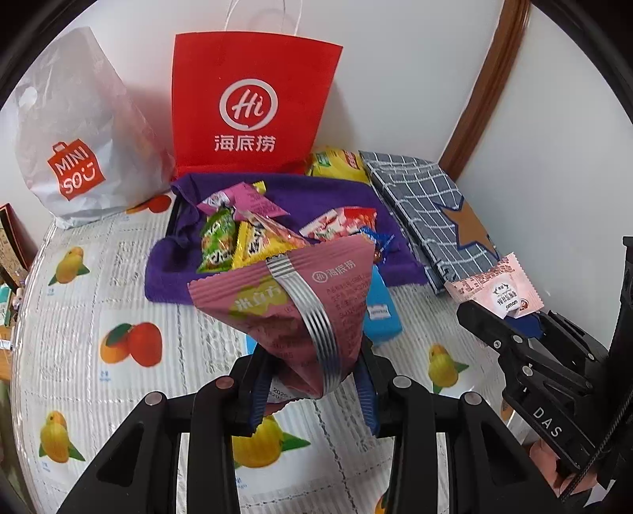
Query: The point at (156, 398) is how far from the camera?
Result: I'd estimate 6.2 centimeters.
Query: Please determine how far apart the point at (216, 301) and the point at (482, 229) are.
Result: It's about 57.8 centimeters.
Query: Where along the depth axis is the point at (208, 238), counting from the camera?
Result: I'd say 25.9 centimeters.
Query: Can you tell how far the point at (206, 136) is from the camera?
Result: Somewhere near 29.8 centimeters.
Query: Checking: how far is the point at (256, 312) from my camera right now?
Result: The depth is 7.9 centimeters.
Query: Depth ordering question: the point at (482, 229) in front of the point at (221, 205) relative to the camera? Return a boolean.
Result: False
